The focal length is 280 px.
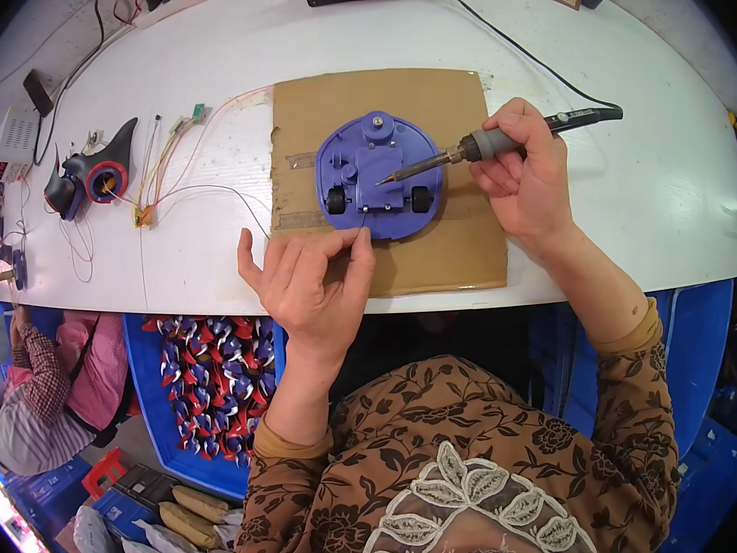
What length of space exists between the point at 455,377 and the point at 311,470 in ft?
0.681

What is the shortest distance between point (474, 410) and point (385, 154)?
0.926 feet

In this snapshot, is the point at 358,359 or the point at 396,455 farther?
the point at 358,359

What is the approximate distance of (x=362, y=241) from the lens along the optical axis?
8.34 inches

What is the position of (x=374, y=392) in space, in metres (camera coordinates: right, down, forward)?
(0.009, 0.155, 0.356)

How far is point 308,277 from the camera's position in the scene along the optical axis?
0.184 metres

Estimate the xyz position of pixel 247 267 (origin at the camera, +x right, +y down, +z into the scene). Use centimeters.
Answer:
(-10.1, -0.8, 22.2)

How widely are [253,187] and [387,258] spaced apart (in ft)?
0.483

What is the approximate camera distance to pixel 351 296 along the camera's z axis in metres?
0.211

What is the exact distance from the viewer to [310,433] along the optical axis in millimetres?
269

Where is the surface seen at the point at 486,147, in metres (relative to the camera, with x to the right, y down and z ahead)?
(0.080, -0.088, 0.166)

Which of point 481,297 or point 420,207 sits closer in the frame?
point 420,207

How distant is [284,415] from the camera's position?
0.257m

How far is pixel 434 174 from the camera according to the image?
227mm

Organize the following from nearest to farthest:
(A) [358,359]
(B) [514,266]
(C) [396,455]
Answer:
(C) [396,455] < (B) [514,266] < (A) [358,359]

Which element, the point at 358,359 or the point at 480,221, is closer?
the point at 480,221

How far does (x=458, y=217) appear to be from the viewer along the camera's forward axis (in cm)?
24.4

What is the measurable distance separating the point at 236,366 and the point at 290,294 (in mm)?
463

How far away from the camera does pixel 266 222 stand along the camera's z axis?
0.255 meters

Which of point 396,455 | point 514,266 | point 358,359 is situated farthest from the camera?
point 358,359

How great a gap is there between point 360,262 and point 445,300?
97mm

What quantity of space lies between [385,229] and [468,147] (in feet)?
0.316

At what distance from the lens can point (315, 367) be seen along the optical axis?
0.232 m
